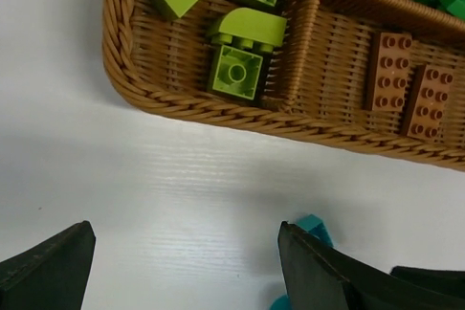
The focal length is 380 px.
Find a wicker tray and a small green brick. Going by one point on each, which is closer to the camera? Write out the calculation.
Wicker tray: pixel (309, 101), depth ~ 31.3 cm
Small green brick: pixel (234, 69), depth ~ 27.4 cm
Compare the depths: 27.4 < 31.3
Closer to the camera: small green brick
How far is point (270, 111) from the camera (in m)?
0.252
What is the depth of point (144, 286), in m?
0.322
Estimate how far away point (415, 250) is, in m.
0.395
